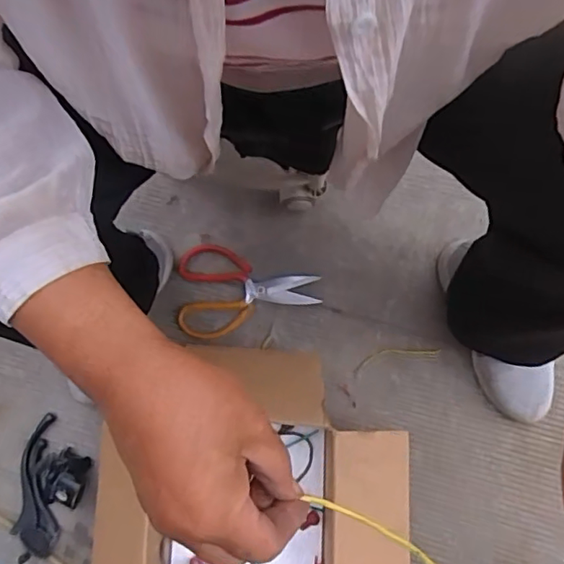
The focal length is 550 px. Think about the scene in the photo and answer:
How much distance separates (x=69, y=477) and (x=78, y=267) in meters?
0.543

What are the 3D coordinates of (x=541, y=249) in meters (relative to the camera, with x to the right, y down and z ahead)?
(0.301, -0.036, 0.673)

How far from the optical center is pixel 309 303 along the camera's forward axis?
789mm

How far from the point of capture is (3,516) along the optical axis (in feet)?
2.375

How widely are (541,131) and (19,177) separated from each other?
0.591 m

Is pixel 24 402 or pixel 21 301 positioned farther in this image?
pixel 24 402

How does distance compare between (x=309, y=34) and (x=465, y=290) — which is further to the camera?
(x=465, y=290)

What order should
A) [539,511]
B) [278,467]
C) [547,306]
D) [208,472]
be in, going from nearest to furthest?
[208,472], [278,467], [547,306], [539,511]

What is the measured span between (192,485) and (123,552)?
46.1 cm

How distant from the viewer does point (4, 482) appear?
2.387ft

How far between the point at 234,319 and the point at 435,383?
29.2 centimetres

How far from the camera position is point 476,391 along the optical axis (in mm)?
779

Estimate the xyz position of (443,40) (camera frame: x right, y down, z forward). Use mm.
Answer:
(85, -129, 305)

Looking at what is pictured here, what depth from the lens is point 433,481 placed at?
75.3 cm

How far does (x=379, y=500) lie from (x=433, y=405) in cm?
17.7

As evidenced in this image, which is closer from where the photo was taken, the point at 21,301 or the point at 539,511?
the point at 21,301

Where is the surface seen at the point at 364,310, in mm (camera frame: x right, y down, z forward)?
(113, 41, 786)

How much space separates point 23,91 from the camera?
11.51 inches

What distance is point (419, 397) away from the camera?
2.536 feet

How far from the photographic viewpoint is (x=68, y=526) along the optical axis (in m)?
0.734

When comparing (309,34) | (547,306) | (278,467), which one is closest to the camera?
(278,467)

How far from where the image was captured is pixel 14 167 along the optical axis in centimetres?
27.5
